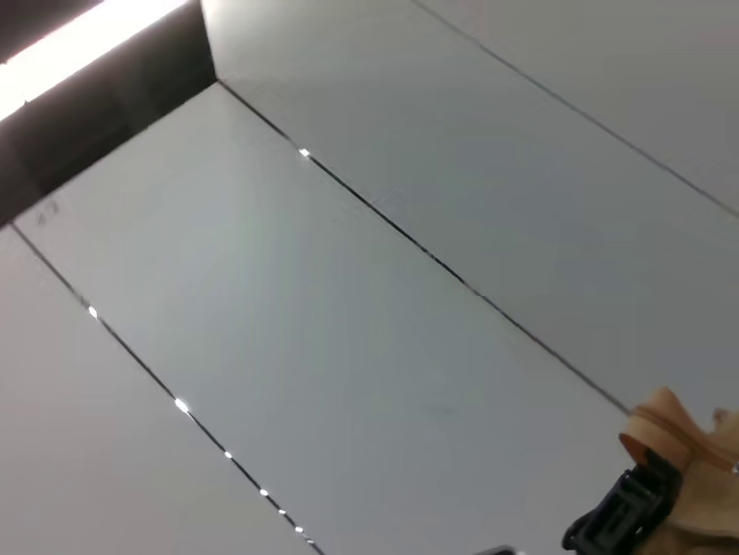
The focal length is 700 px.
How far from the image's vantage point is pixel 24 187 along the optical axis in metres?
1.903

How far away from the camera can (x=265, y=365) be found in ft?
3.190

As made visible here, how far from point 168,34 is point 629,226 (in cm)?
155.8

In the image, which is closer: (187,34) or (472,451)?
(472,451)

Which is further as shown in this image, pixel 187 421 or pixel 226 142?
pixel 226 142

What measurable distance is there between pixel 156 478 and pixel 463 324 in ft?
1.507

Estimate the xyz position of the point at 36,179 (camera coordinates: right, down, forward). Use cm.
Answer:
(-92.4, -26.9, 191.6)

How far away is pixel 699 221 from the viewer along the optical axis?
822 mm

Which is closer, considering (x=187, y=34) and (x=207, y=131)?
(x=207, y=131)

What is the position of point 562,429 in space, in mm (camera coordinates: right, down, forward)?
(247, 200, 934)

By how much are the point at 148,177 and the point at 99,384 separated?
0.341 meters

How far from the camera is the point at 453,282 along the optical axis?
103.1 cm

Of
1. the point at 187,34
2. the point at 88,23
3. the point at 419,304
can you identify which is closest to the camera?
the point at 88,23

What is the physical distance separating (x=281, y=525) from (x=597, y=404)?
1.462 ft

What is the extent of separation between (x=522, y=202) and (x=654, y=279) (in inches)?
7.66

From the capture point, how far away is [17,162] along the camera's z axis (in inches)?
73.59

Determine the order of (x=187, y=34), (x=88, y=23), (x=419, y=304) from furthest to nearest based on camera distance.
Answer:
(x=187, y=34), (x=419, y=304), (x=88, y=23)

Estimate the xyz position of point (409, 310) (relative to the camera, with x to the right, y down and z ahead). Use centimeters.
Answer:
(4.7, 4.5, 101.1)

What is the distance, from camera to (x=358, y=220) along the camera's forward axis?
1080mm

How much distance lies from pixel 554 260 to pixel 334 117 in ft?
1.306

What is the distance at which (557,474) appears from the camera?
0.908 metres

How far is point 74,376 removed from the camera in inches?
37.94

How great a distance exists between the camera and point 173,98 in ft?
6.775
